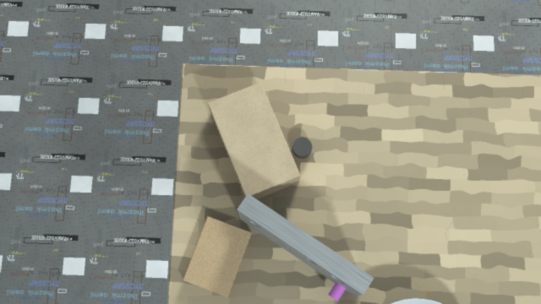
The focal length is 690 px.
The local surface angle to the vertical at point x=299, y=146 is 90 deg.
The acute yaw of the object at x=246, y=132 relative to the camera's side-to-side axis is 68 deg.
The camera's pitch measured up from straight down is 12 deg.
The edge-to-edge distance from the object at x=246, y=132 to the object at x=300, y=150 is 1 cm.
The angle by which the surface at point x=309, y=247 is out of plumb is 90 deg.
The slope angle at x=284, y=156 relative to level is 0 deg.
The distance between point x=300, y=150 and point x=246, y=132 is 9 cm.
